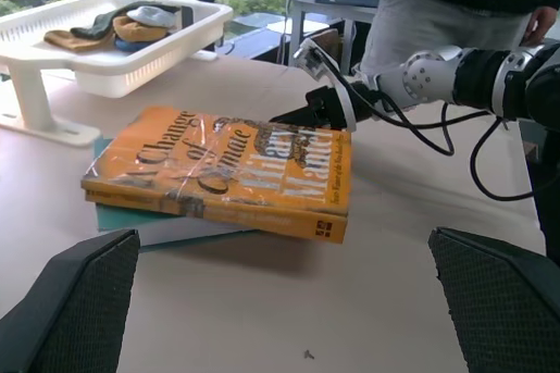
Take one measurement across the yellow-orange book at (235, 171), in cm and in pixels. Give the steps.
True size: about 22.9 cm
Edge pixels: (102, 153), (349, 188)
Size in the image = sqrt((349 - 102)^2 + (188 - 153)^2) = 249 px
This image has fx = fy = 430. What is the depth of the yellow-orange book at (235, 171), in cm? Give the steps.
Distance = focal length * true size / size in the image = 430 * 22.9 / 249 = 39.5 cm
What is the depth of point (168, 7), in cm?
68.0
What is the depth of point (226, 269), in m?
0.369
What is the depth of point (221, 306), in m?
0.336
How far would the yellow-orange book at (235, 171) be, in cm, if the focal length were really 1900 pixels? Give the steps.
Distance = focal length * true size / size in the image = 1900 * 22.9 / 249 = 174.7 cm
